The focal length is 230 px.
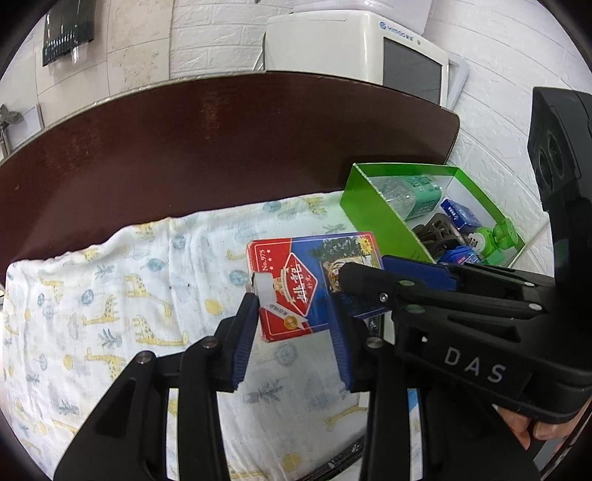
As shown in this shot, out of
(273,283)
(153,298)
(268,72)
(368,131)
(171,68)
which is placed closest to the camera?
(273,283)

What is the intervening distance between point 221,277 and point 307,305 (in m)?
0.120

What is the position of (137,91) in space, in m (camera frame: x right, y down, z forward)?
(-0.125, -0.118, 0.115)

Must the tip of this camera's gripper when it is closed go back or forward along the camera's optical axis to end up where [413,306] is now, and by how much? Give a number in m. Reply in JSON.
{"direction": "back", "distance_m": 0.057}

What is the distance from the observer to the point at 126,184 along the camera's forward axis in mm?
166

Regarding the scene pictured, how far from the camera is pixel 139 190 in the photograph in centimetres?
17.8

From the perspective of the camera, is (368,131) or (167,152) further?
(368,131)

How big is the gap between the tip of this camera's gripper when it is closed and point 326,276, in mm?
23

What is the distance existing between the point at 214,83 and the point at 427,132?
0.302 metres

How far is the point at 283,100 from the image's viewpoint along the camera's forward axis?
0.177 m

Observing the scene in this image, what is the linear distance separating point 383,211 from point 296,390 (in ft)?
0.626

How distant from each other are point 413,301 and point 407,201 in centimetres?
21.9

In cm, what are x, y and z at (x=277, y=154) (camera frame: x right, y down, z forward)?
(-1.9, -9.0, 22.0)

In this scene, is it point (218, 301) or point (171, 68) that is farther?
point (171, 68)

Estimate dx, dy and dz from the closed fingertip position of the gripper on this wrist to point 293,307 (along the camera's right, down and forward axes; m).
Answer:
(-0.002, 0.001, -0.010)

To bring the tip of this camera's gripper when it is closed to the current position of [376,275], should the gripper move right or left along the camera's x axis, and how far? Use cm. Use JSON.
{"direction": "right", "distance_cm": 3.9}

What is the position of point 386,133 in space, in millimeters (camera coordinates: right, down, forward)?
(115, -139, 251)

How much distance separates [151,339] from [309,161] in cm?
24.3

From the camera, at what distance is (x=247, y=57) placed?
50.1cm

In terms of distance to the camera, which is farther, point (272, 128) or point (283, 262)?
point (272, 128)

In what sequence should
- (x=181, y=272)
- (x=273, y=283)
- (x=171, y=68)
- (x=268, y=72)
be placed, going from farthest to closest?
1. (x=171, y=68)
2. (x=181, y=272)
3. (x=268, y=72)
4. (x=273, y=283)

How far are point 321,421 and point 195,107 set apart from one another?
27.7 centimetres

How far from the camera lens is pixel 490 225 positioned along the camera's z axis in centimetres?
30.3

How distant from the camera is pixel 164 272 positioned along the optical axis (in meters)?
0.203

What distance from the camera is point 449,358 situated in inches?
1.91

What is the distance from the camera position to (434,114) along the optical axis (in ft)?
0.827

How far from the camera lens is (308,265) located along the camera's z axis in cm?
13.3
